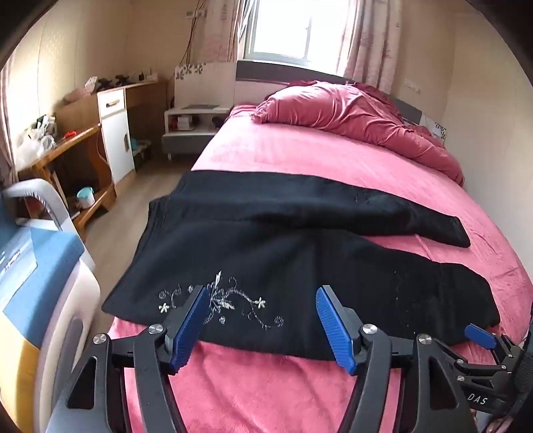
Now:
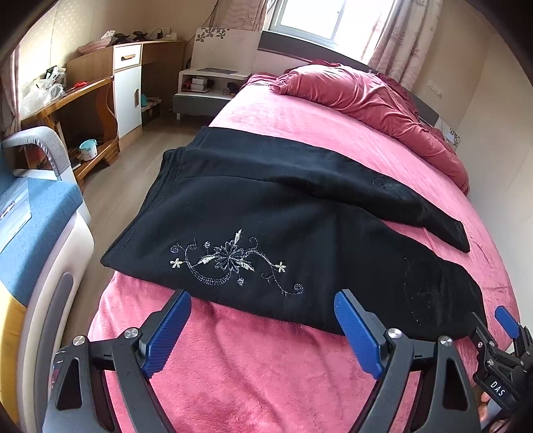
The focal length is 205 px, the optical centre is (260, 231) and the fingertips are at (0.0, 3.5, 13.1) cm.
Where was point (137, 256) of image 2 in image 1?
[132, 302]
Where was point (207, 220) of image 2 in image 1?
[190, 265]
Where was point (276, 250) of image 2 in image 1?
[255, 287]
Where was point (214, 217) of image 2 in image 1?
[196, 262]
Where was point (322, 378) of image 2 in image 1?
[310, 404]
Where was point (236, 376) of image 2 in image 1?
[224, 405]
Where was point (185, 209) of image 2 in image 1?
[170, 256]
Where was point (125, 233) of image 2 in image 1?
[121, 282]
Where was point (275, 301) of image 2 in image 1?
[257, 335]
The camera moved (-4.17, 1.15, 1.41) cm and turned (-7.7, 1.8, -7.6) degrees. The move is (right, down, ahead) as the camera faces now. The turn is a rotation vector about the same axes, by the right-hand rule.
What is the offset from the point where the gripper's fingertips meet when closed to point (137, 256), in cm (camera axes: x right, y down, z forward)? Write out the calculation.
Match in image 1: (132, 302)
Lens distortion: too large to triangulate
Estimated depth: about 21.5 cm
Right of the camera: about -14.8 cm
Down from the camera: about 3.0 cm
Offset = (right, down, depth) - fingertips = (-14.8, 3.0, 21.5) - (0.0, 3.5, 13.1) = (-14.8, -0.5, 8.4) cm
If I closed now, would that point be between the fingertips? no
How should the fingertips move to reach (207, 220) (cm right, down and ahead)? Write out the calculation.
Match in image 1: (190, 265)
Lens distortion: too large to triangulate
Estimated depth: about 25.7 cm
Right of the camera: about -6.8 cm
Down from the camera: about -1.4 cm
Offset = (right, down, depth) - fingertips = (-6.8, -1.4, 25.7) - (0.0, 3.5, 13.1) = (-6.8, -4.9, 12.6) cm
If I closed now, would that point be between the fingertips? no
